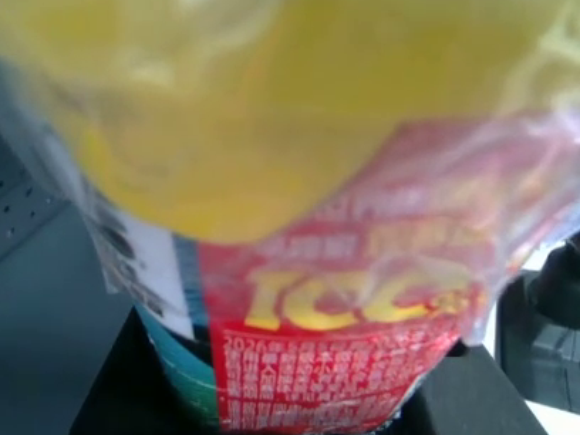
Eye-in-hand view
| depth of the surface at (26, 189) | 0.38 metres |
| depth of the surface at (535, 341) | 0.57 metres |
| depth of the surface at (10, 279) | 0.36 metres |
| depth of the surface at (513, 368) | 0.54 metres |
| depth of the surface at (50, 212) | 0.41 metres |
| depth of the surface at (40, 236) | 0.40 metres |
